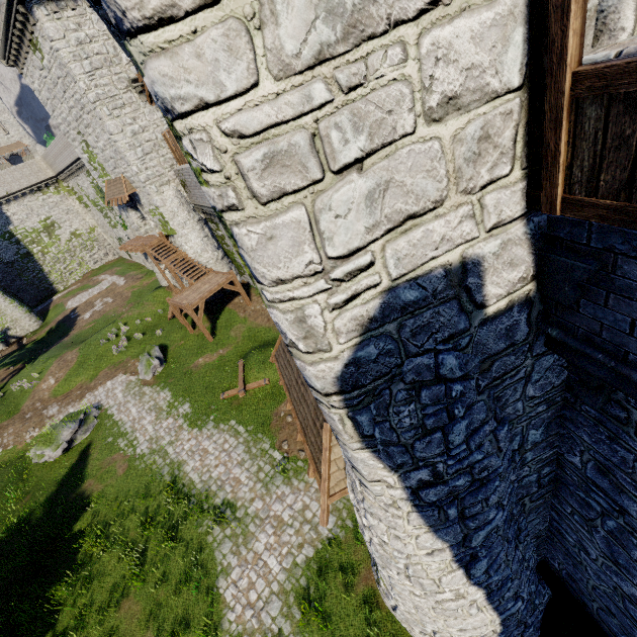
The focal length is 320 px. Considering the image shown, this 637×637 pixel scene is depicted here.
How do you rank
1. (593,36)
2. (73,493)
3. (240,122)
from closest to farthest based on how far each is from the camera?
(240,122) < (593,36) < (73,493)

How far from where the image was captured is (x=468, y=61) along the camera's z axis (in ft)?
7.36

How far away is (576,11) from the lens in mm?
1984

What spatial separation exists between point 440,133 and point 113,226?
52563 millimetres

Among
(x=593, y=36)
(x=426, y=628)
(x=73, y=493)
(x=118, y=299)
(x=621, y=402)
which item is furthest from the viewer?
(x=118, y=299)

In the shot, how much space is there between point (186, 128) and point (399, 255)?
183 centimetres

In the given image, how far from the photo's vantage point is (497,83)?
7.80 ft

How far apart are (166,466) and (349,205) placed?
1705cm

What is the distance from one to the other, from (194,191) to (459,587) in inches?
936

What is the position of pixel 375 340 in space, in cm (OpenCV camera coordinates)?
(55, 21, 315)

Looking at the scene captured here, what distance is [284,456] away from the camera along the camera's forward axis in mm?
13697

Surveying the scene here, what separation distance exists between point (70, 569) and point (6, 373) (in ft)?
85.0

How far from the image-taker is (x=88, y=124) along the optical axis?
22231 millimetres

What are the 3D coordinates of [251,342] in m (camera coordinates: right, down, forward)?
(-4.47, 1.56, 21.44)

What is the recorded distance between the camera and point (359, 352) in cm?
316

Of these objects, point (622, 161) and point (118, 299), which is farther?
point (118, 299)

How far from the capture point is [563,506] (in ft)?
20.8

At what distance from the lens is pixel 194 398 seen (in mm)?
18783

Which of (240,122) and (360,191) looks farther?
(360,191)

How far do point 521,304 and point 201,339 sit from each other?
2281cm

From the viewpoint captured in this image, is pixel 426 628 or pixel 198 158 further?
pixel 426 628

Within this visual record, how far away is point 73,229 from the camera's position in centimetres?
4772

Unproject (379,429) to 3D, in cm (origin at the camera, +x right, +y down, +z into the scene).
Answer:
(69, 126, 369)
